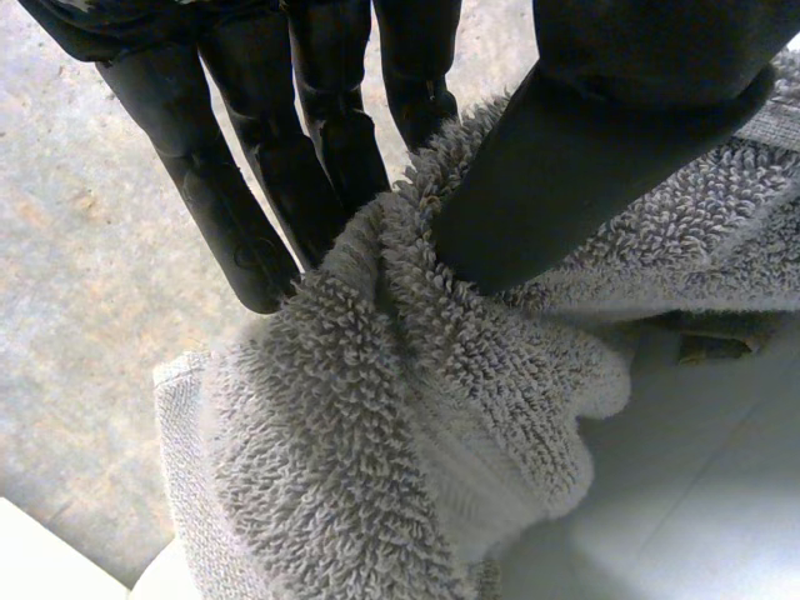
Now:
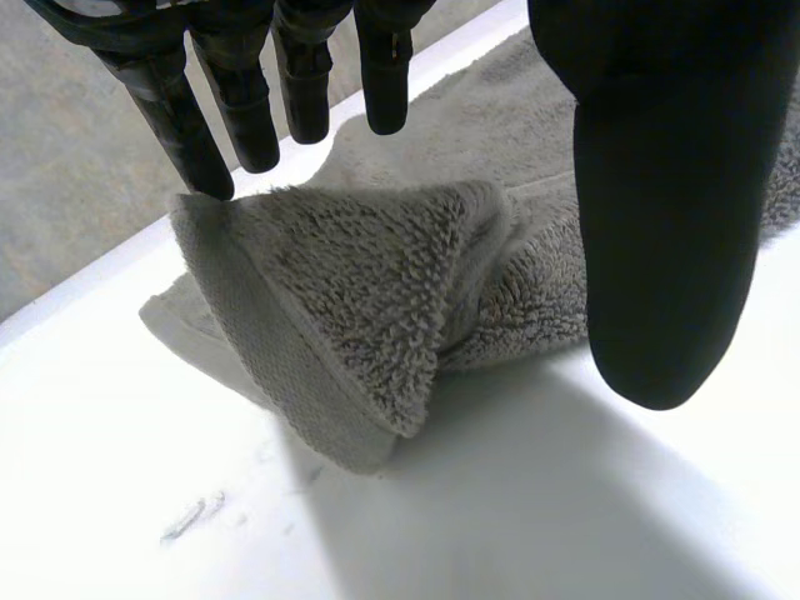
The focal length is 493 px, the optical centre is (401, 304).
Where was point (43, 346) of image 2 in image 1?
out of view
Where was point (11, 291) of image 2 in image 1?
[152, 538]
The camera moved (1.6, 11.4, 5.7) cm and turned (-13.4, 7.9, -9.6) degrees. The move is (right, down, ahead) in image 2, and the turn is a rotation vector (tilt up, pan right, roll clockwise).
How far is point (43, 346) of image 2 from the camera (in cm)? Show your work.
Same point in image 1: out of view, so can't triangulate
Depth ≈ 47.9 cm
